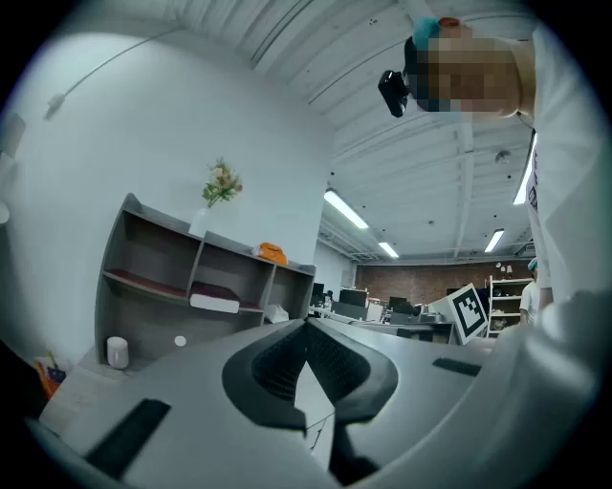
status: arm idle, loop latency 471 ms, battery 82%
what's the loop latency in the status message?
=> 471 ms
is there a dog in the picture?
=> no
How far does the camera sit from the spot at x=214, y=296? A rough figure will do.
=> 394 mm.
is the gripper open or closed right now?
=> closed, or nearly so at the tips
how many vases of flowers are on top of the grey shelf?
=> one
